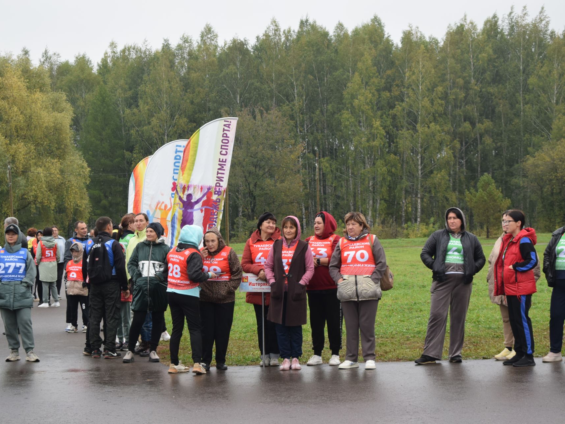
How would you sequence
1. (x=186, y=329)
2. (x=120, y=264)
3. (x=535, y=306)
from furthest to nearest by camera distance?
(x=535, y=306) > (x=186, y=329) > (x=120, y=264)

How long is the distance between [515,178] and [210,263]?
58604 mm

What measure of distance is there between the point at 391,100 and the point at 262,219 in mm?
55687

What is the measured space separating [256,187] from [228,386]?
164ft

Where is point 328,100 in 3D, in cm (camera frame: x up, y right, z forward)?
(1047, 437, 6430)

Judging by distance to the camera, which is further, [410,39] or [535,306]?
[410,39]

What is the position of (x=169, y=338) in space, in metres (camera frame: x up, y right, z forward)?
(-2.18, -1.95, 11.80)

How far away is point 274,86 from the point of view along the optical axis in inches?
2505

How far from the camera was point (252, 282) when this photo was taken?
8.90m

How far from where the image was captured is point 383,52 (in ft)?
210

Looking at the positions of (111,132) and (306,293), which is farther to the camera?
(111,132)

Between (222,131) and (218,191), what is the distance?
3.71 feet

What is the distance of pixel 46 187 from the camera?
149 feet

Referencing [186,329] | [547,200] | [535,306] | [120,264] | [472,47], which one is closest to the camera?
[120,264]

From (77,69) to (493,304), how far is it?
6959cm

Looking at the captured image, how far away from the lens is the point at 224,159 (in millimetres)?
12629

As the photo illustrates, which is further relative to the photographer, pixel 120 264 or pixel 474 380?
pixel 120 264

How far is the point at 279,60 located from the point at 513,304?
189ft

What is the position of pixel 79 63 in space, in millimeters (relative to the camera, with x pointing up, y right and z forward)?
(16856, -23031, 77766)

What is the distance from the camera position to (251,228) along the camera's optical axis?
2134 inches

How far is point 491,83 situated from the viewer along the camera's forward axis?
65308mm

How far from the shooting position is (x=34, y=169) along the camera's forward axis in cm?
4565

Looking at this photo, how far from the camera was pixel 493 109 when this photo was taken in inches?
2606
